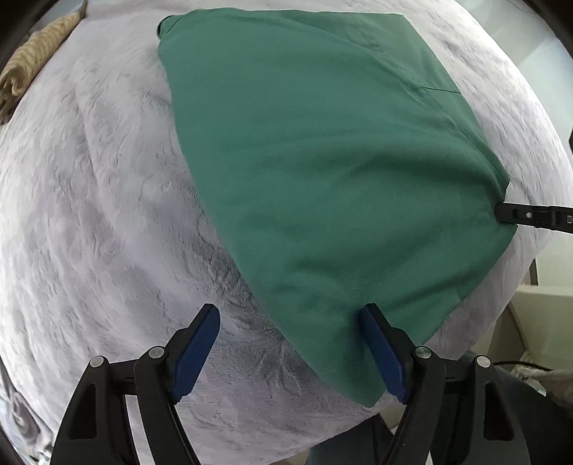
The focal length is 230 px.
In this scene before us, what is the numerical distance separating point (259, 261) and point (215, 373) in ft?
0.319

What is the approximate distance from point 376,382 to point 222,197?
0.151 metres

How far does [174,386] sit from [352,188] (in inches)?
5.09

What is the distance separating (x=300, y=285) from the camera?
0.115m

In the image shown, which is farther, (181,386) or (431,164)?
(431,164)

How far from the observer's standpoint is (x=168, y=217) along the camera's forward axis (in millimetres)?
144

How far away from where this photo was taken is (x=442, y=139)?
0.131 meters

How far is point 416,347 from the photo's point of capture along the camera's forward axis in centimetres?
7.2

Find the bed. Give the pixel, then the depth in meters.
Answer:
(103, 216), 0.146 meters

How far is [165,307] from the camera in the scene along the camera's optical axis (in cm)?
13.9

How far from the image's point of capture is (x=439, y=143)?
0.128 m

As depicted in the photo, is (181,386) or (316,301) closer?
(181,386)

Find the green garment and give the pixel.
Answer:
(324, 172)

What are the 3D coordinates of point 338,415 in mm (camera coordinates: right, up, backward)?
(42, -150, -137)

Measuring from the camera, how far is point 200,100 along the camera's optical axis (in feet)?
0.423

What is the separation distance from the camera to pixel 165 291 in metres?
0.140

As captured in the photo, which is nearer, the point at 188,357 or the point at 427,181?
the point at 188,357

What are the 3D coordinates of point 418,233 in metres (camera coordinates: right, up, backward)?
(0.084, 0.000, -0.126)

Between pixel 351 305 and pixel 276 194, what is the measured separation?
0.074 metres
